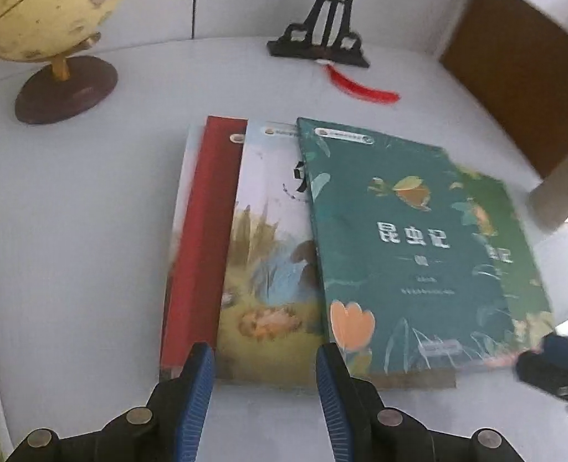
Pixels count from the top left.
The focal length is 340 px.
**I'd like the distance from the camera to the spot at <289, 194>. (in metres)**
0.255

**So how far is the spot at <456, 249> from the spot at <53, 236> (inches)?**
13.0

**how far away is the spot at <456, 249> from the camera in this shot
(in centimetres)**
25.7

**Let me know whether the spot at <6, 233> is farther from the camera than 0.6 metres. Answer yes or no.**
No

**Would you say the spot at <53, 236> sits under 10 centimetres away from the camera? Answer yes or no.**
No

